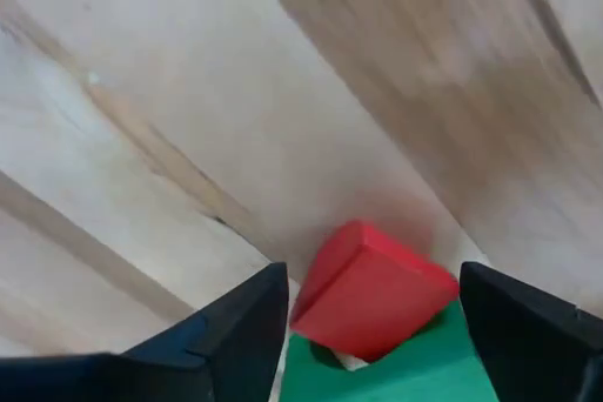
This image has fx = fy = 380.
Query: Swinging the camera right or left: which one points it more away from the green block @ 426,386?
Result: Left.
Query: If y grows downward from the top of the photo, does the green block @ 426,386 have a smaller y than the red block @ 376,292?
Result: No.
